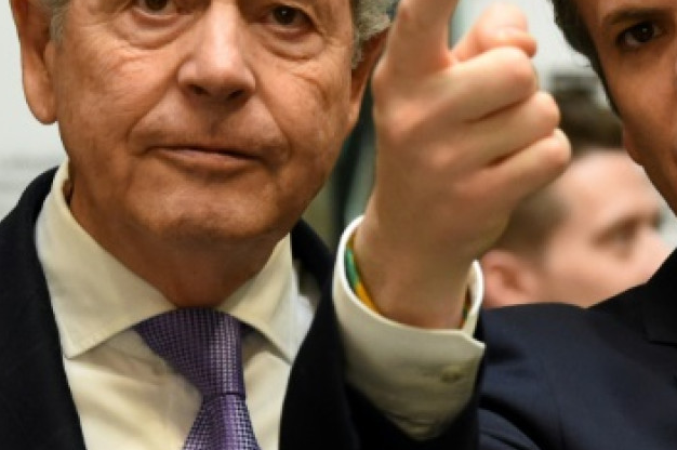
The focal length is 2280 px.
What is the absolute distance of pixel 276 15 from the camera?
8.75 ft

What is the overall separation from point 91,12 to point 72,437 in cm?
51

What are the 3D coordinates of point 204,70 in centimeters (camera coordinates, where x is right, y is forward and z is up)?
(-15, 255, 17)

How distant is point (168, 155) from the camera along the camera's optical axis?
258 centimetres

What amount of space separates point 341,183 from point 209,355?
9.06 feet

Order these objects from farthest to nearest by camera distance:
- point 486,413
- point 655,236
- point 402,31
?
1. point 655,236
2. point 486,413
3. point 402,31

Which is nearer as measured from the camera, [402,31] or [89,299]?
[402,31]

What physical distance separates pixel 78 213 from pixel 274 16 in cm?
34

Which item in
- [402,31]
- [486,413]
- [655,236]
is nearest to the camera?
[402,31]

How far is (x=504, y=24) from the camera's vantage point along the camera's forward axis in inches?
71.3

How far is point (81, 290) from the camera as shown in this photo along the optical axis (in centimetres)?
267

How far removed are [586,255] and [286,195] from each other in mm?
1883

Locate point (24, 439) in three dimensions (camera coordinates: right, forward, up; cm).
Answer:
(-34, 251, -23)

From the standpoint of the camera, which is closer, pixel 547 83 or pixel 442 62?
pixel 442 62

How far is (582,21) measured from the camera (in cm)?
261

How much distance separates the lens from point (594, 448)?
2311mm

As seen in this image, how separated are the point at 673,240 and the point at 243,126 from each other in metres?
2.34

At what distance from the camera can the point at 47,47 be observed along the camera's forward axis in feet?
9.18

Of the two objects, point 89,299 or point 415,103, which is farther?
point 89,299

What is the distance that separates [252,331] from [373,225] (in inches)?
32.2

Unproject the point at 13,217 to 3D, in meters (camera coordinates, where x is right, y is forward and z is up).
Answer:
(-0.39, 2.77, 0.01)

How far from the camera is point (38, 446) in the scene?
2.50m

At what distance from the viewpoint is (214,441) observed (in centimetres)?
259
